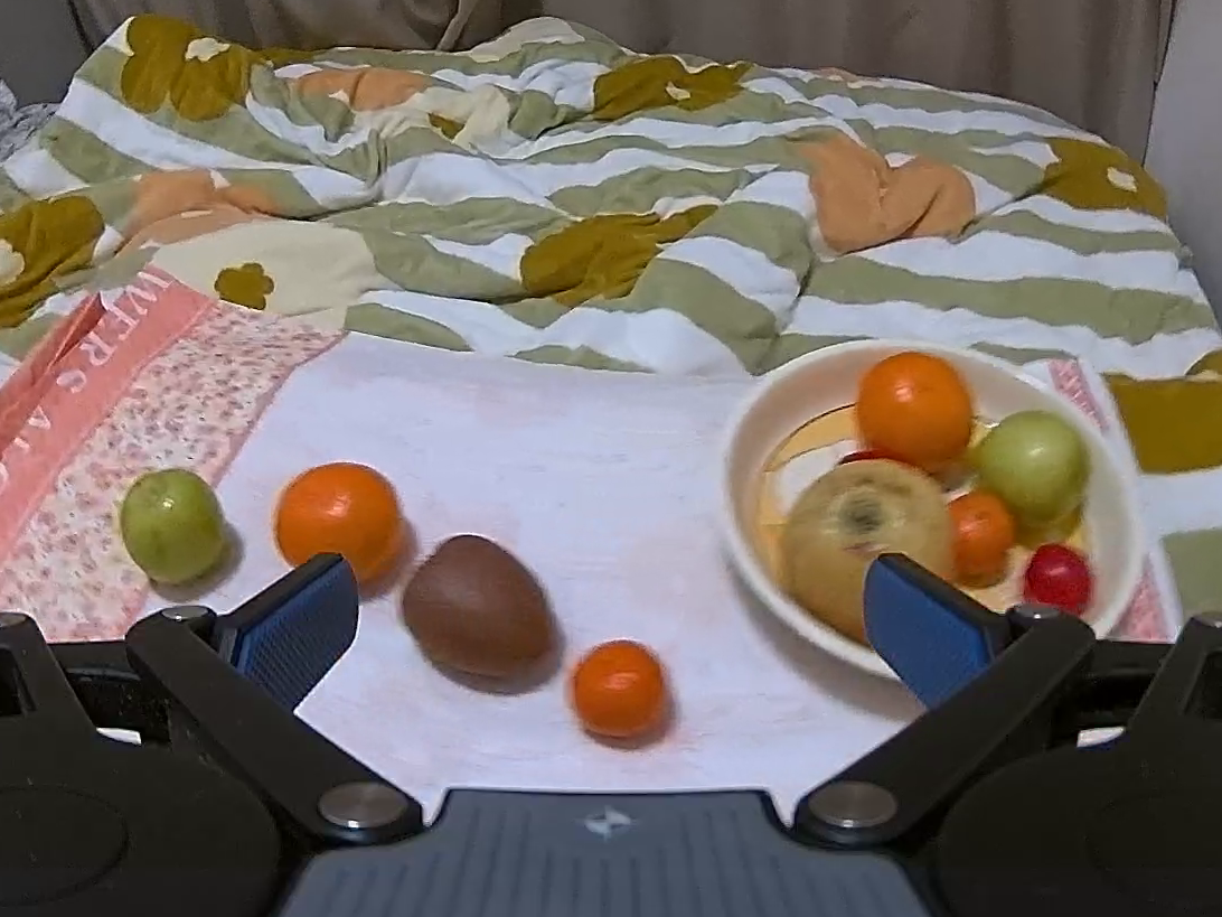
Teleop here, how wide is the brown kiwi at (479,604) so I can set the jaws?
approximately 6.0 cm
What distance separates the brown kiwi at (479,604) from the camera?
approximately 30.5 cm
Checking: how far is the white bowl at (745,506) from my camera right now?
approximately 36.1 cm
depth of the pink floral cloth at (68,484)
approximately 40.1 cm
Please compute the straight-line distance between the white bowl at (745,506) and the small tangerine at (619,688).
approximately 11.0 cm
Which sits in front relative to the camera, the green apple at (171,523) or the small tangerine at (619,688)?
the small tangerine
